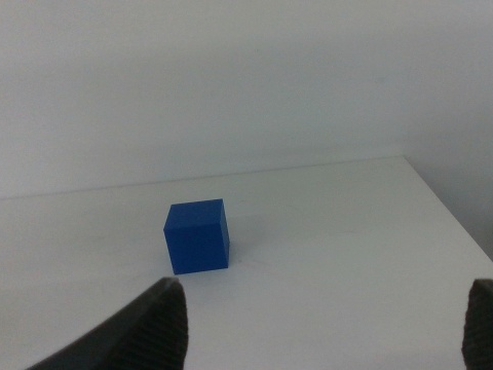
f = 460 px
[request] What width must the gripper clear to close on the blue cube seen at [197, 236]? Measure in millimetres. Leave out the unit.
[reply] 55
